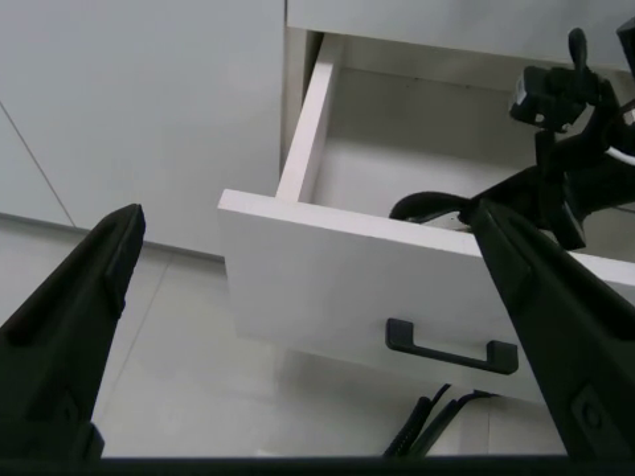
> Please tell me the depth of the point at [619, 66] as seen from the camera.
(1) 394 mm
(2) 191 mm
1
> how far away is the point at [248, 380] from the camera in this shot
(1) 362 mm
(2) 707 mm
2
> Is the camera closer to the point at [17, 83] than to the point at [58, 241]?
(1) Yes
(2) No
1
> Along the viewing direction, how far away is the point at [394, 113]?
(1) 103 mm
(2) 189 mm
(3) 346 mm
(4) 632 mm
4
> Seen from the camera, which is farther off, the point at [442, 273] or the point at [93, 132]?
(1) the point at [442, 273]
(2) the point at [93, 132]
2
